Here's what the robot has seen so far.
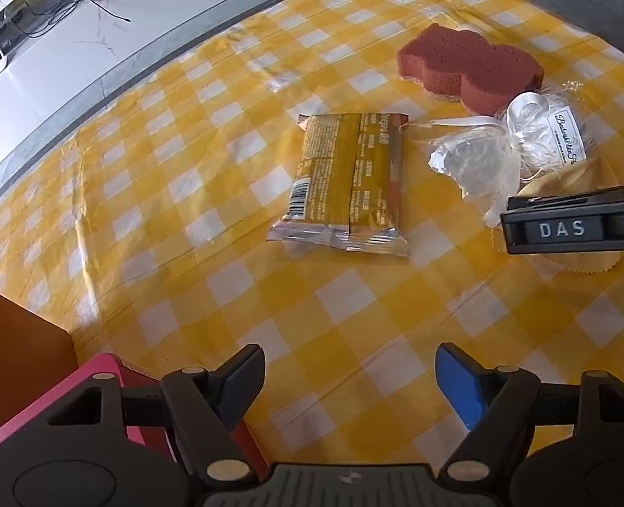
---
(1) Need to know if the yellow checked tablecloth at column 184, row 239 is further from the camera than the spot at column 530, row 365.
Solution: Yes.
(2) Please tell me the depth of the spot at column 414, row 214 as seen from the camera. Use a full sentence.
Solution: The spot at column 414, row 214 appears at a camera distance of 27.0 centimeters.
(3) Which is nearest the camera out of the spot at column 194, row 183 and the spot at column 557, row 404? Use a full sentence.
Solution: Of the spot at column 194, row 183 and the spot at column 557, row 404, the camera is closer to the spot at column 557, row 404.
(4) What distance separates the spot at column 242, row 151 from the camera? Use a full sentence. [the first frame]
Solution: The camera sees the spot at column 242, row 151 at a depth of 33.7 centimeters.
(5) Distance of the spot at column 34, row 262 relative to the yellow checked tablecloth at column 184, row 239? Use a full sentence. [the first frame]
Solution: The yellow checked tablecloth at column 184, row 239 and the spot at column 34, row 262 are 19.3 centimeters apart.
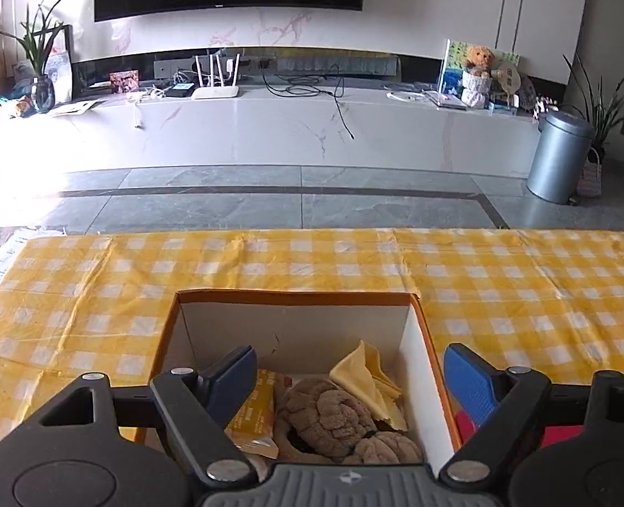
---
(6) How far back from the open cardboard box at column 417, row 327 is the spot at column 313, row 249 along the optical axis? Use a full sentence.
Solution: Along the optical axis, the spot at column 313, row 249 lies beyond the open cardboard box at column 417, row 327 by 25.4 centimeters.
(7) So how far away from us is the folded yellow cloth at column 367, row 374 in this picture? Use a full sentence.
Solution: The folded yellow cloth at column 367, row 374 has a depth from the camera of 34.7 centimeters.
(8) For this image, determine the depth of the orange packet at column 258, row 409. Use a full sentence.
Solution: The camera sees the orange packet at column 258, row 409 at a depth of 30.5 centimeters.
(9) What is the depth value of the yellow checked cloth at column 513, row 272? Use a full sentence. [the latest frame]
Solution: From the lens, the yellow checked cloth at column 513, row 272 is about 55.2 centimeters away.
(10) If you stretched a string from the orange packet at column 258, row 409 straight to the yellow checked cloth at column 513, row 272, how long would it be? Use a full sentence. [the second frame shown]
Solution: A straight line from the orange packet at column 258, row 409 to the yellow checked cloth at column 513, row 272 would be 42.9 centimeters long.
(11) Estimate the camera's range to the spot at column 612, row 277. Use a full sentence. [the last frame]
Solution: The estimated depth of the spot at column 612, row 277 from the camera is 54.9 centimeters.
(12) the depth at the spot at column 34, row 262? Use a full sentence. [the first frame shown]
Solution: The spot at column 34, row 262 lies at roughly 35.1 centimeters from the camera.
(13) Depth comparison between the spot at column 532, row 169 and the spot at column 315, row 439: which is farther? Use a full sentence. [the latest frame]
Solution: Between the spot at column 532, row 169 and the spot at column 315, row 439, the more distant from the lens is the spot at column 532, row 169.
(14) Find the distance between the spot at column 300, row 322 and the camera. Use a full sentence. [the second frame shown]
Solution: The distance from the camera to the spot at column 300, row 322 is 36.0 centimeters.
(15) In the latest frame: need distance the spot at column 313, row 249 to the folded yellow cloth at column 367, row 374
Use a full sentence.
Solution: A string stretched from the spot at column 313, row 249 to the folded yellow cloth at column 367, row 374 would measure 26.4 centimeters.
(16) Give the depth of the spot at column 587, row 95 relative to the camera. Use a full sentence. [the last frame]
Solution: Measured from the camera, the spot at column 587, row 95 is 176.3 centimeters away.
